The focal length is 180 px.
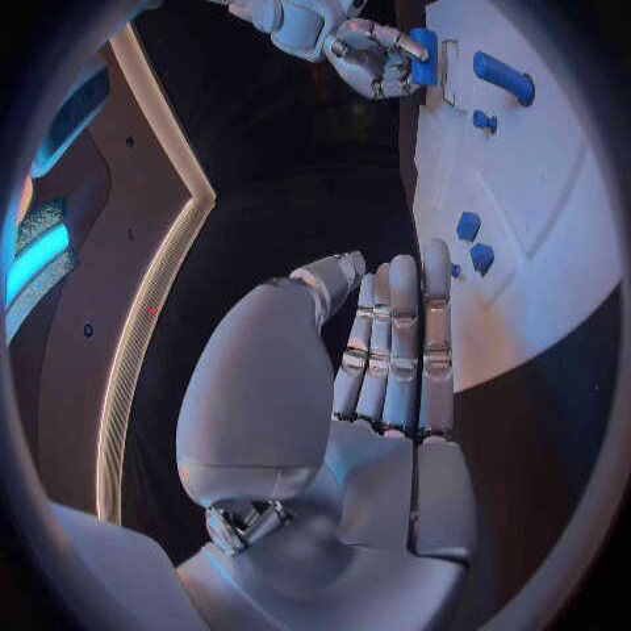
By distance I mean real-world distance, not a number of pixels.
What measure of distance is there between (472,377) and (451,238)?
144mm

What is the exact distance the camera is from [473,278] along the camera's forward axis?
138 mm

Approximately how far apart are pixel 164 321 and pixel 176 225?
0.668 metres

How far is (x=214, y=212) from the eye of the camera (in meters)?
1.281

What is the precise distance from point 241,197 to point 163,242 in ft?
2.497

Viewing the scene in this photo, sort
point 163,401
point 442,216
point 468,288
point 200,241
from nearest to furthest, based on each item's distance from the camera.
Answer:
point 468,288
point 442,216
point 163,401
point 200,241

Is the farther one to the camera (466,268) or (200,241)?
(200,241)

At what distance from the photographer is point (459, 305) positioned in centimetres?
17.3

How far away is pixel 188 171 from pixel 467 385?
2.145 meters

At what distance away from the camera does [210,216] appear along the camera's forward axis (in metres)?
1.285

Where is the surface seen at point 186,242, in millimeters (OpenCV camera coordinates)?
(-1110, -498, 1236)

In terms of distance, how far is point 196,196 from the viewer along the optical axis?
4.261 feet

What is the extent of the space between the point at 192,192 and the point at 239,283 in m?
1.165

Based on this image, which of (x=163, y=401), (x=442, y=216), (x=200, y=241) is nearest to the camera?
(x=442, y=216)

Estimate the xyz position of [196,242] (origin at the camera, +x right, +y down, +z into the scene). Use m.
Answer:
(-0.985, -0.481, 1.230)

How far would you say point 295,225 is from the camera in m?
0.865

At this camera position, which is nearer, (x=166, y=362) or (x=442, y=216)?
(x=442, y=216)

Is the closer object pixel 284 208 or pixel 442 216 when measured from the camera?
pixel 442 216

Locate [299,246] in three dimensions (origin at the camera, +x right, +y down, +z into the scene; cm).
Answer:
(-7.9, -25.9, 81.2)

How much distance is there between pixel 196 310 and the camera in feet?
3.134

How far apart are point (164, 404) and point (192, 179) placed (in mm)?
1583

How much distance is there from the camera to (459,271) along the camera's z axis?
15.9cm

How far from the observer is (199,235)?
1.254 m
